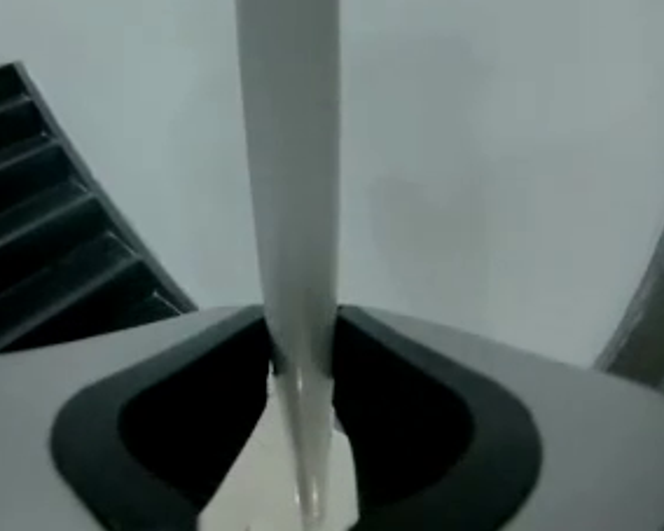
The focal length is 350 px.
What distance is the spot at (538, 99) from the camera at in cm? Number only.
26
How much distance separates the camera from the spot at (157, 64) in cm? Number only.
50
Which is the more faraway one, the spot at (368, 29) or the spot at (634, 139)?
spot at (368, 29)
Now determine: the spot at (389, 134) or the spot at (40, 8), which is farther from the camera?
spot at (40, 8)
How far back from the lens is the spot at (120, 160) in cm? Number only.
77
